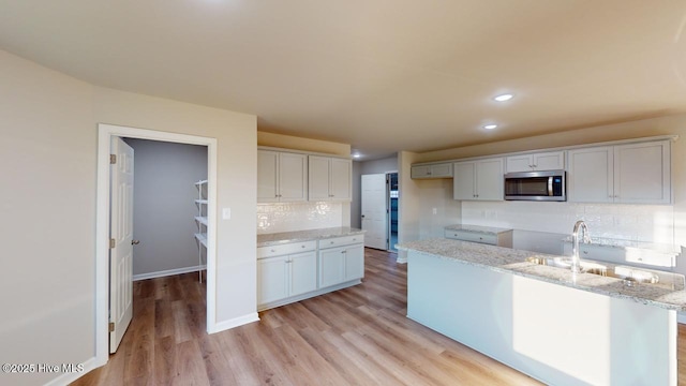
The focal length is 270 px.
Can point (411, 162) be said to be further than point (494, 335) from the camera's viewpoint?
Yes

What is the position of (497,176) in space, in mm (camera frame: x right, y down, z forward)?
(2508, -269, 4367)

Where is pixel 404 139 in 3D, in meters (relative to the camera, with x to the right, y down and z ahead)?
(1.04, -0.89, 4.55)

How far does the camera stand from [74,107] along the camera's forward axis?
217 centimetres

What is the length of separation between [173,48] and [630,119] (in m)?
4.90

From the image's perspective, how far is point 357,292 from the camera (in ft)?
13.4

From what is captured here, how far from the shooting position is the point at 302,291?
12.2 ft

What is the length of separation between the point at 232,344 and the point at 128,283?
1363mm

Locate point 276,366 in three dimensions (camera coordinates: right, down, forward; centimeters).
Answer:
(-58, 151, 235)

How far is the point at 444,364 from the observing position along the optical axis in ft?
7.79

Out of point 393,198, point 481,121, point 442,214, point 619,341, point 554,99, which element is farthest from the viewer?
point 393,198

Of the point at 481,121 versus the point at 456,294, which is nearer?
the point at 456,294

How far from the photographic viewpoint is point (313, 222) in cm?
456

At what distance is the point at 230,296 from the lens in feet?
9.87

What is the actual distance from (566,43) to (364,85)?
135cm

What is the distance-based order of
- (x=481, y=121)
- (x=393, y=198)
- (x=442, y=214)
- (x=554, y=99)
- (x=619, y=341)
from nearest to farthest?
(x=619, y=341), (x=554, y=99), (x=481, y=121), (x=442, y=214), (x=393, y=198)

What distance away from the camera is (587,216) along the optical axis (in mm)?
3760

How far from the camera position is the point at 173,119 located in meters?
2.68

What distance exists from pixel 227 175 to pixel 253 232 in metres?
0.71

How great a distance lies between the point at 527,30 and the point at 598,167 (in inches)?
117

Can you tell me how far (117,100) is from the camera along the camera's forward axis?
7.89ft

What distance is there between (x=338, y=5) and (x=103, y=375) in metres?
3.21

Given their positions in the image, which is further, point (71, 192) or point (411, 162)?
point (411, 162)
